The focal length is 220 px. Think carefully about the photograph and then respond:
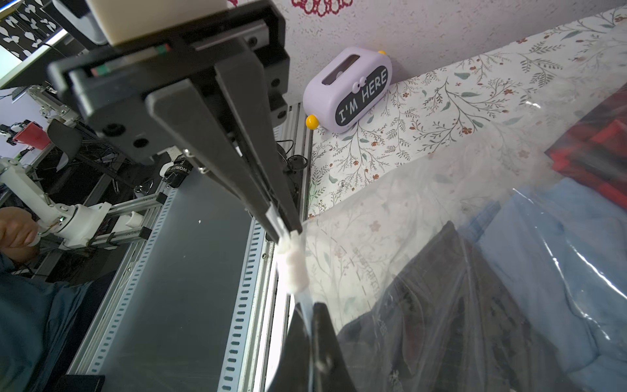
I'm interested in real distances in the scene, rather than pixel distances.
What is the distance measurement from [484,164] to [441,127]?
0.106 meters

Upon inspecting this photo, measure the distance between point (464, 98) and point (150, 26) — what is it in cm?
53.1

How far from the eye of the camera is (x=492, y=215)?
1.058 feet

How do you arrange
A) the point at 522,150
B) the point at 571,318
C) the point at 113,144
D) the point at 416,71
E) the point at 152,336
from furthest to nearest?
the point at 416,71 > the point at 152,336 > the point at 522,150 > the point at 571,318 > the point at 113,144

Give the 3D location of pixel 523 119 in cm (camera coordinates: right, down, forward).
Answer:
(36.2, -11.5, 37.1)

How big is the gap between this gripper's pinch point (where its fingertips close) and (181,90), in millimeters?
96

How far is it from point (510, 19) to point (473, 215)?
453 millimetres

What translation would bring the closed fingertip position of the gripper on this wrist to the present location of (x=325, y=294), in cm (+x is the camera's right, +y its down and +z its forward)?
(2.4, 10.6, 26.5)

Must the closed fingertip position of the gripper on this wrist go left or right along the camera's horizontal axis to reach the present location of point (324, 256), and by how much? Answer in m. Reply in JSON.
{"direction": "right", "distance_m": 0.024}

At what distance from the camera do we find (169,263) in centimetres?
55.7

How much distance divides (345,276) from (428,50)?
0.539 metres

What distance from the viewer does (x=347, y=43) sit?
0.539m

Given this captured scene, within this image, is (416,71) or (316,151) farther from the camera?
(416,71)

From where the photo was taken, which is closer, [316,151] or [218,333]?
[218,333]

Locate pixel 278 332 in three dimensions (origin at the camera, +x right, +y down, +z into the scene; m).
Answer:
(-0.054, 0.217, 0.363)

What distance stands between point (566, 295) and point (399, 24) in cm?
53.7

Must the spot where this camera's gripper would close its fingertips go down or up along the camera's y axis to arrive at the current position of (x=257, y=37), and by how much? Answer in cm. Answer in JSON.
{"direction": "up", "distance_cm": 11.0}

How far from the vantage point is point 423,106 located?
475mm

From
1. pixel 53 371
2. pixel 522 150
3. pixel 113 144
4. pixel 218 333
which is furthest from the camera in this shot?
pixel 53 371

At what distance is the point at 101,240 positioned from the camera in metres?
0.718

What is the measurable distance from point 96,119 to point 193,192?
66.4 cm

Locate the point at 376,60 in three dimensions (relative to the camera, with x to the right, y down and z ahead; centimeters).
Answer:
(13.9, -26.1, 46.6)

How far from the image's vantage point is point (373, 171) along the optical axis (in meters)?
0.444

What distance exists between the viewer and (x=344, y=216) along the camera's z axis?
42.0 centimetres

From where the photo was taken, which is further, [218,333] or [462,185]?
[218,333]

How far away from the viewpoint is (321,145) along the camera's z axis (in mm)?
545

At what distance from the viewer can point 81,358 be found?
519 mm
